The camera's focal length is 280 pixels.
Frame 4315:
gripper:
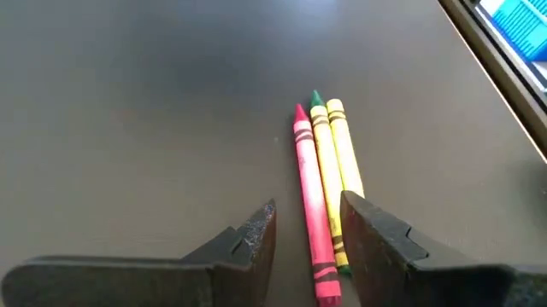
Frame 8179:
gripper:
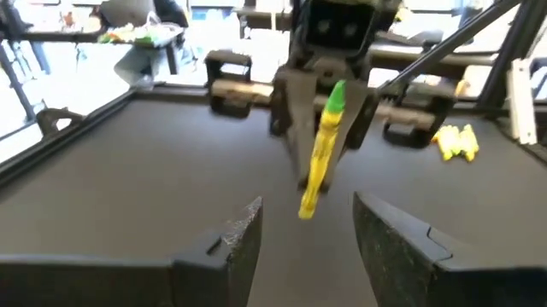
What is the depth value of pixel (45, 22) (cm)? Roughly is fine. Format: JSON {"answer_cm": 186}
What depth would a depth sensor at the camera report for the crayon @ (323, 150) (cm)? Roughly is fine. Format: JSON {"answer_cm": 14}
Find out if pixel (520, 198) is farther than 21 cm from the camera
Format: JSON {"answer": true}
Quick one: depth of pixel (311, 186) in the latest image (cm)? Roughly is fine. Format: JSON {"answer_cm": 16}
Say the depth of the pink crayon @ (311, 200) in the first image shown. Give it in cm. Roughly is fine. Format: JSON {"answer_cm": 11}
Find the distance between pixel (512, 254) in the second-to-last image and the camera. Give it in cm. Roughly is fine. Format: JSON {"answer_cm": 12}
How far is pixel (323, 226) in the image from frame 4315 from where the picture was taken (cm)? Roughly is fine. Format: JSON {"answer_cm": 11}
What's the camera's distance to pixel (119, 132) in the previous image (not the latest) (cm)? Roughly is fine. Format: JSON {"answer_cm": 13}
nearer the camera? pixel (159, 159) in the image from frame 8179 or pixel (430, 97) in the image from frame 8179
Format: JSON {"answer": "pixel (430, 97) in the image from frame 8179"}
